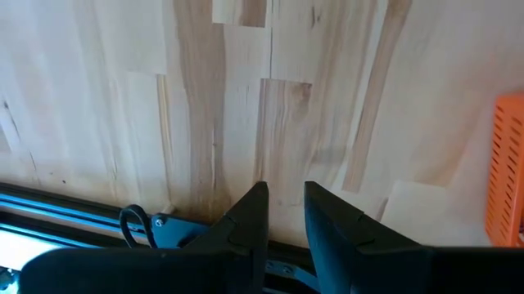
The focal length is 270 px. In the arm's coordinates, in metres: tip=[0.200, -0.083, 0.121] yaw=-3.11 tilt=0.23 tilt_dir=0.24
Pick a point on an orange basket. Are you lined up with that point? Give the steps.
Orange basket: at (504, 223)
Going straight down, the gripper lands at: (310, 113)
Gap right in the picture ≈ 0.149 m
Gap up in the picture ≈ -0.066 m
Picture right, in the arm's axes = (cos(yaw), sin(yaw)) = (cos(-3.11), sin(-3.11)) = (-1.000, -0.032)
Picture up, in the arm's axes = (-sin(yaw), cos(yaw)) = (0.032, -1.000)
Move = gap right × picture right + gap up × picture up = 0.149 × (-1.000, -0.032) + (-0.066) × (0.032, -1.000) = (-0.151, 0.061) m
Goal = tip + move = (0.200, -0.083) + (-0.151, 0.061) = (0.049, -0.022) m
Length of the move = √((-0.151)² + 0.061²) = 0.163 m
Lined up (within 0.02 m)? 0.163 ≥ 0.02, so no
